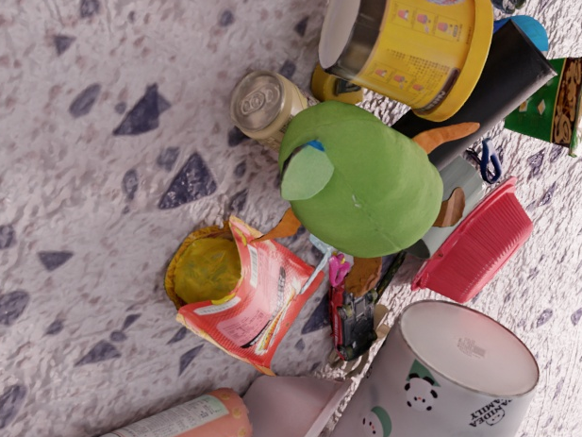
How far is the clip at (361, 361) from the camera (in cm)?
108.5
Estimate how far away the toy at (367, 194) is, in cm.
76.3
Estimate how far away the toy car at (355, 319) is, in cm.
101.5
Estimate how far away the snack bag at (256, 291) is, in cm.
85.2
